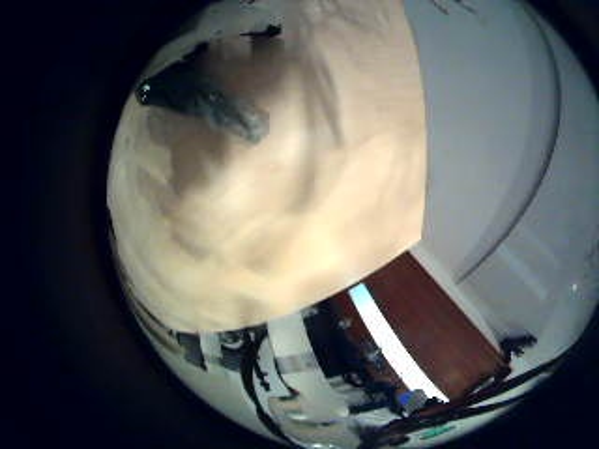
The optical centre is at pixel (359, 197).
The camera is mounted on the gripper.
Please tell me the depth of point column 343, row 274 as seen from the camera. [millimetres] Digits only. 194
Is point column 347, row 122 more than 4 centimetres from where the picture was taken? Yes
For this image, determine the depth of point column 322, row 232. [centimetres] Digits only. 13.1
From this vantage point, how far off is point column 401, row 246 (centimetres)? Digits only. 23.2
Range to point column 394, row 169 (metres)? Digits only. 0.130
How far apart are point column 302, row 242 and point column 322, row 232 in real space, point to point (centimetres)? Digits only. 2.2
